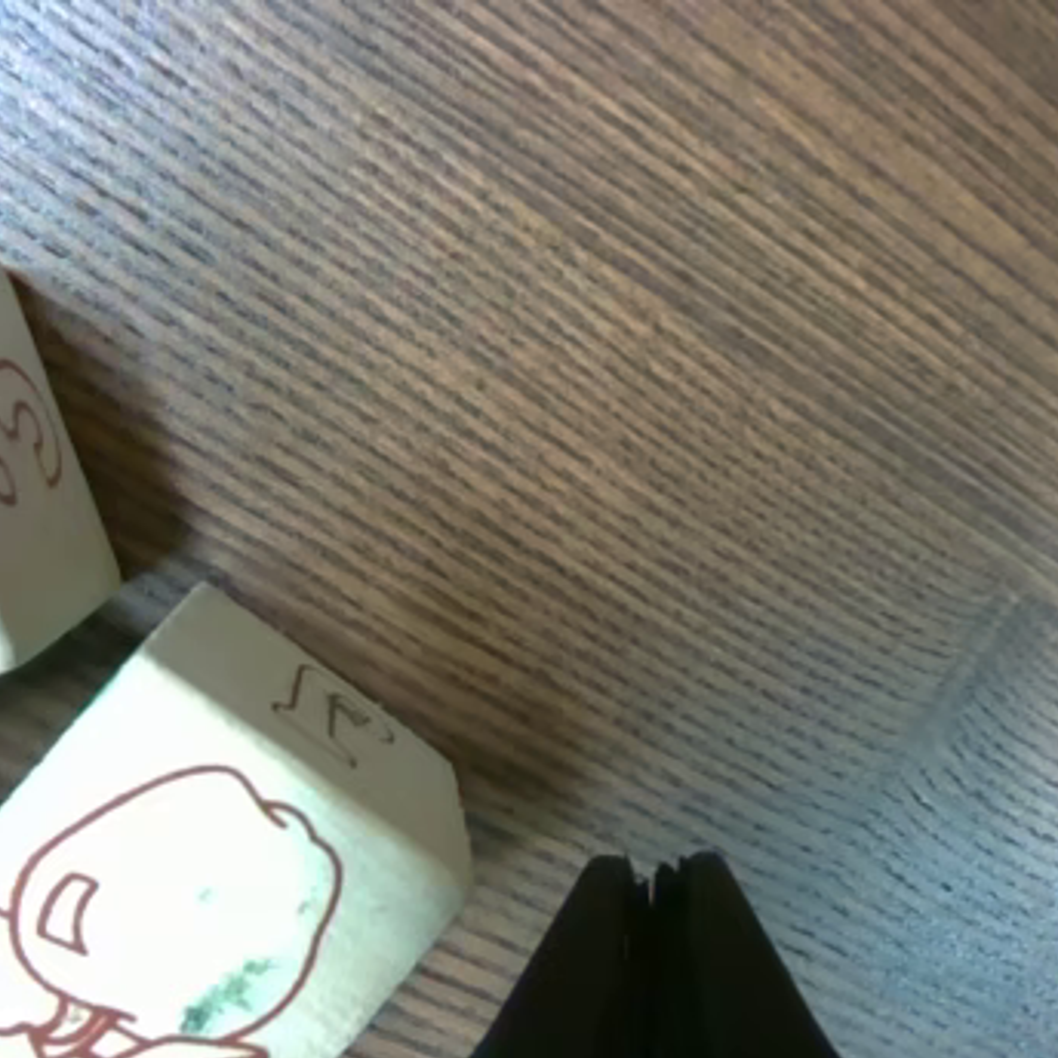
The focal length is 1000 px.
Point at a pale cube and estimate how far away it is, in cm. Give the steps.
Location: (201, 896)
Edges: (29, 775), (345, 1044)
Size in the image = √((345 − 29)² + (1044 − 775)²) = 415 px
Real size ≈ 3.0 cm
Depth = focal length × real size / size in the image = 1000 × 3.0 / 415 = 7.2 cm
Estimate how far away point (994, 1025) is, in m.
0.126
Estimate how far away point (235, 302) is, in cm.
9.0
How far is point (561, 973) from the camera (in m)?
0.069
